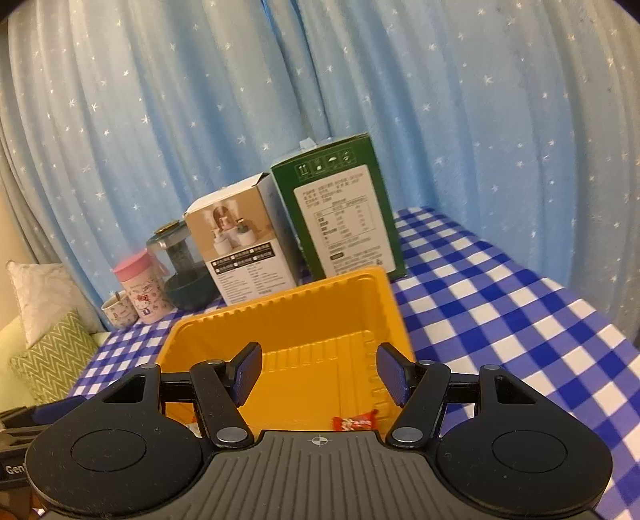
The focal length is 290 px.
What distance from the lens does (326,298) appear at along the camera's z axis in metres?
0.33

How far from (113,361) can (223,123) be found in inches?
24.58

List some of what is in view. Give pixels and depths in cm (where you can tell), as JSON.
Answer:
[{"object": "green cushion", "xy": [51, 357]}, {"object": "red candy", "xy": [356, 421], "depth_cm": 22.7}, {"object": "tray", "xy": [280, 309], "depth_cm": 33.5}]

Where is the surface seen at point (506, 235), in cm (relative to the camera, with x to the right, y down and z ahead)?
(48.7, -10.7, 66.8)

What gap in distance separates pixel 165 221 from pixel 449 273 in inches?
31.06

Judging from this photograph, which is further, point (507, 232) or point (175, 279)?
point (507, 232)

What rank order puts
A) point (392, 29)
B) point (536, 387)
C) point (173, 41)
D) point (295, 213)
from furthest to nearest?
point (173, 41), point (392, 29), point (295, 213), point (536, 387)

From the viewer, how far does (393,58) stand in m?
0.52

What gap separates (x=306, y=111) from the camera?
59.7cm

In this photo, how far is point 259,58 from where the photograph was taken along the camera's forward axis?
1.598 ft

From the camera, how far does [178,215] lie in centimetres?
78.2

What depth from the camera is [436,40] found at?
18.05 inches

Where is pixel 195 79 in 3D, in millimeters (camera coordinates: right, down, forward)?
(-320, -507, 598)

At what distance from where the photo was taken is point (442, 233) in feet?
1.60

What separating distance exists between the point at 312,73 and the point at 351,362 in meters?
0.60

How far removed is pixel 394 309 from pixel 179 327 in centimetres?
26.6

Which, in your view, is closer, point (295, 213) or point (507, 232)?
point (295, 213)

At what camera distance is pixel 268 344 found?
0.35 meters
